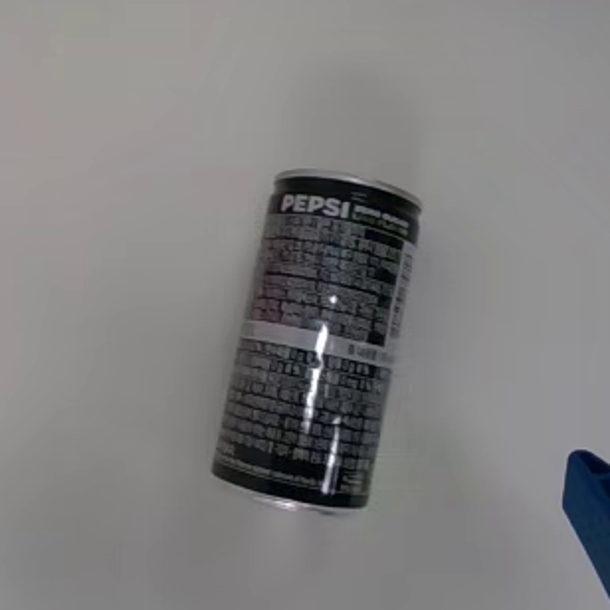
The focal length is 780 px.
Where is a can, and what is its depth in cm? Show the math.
Pixel: (313, 365)
Endpoints: (286, 506), (349, 175)
Size in pixels = √((349 - 286)² + (506 - 175)²) = 337 px
Real size ≈ 10.5 cm
Depth = focal length × real size / size in pixels = 780 × 10.5 / 337 = 24.3 cm
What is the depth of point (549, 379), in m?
0.267
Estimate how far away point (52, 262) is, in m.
0.320
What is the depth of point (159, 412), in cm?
29.7
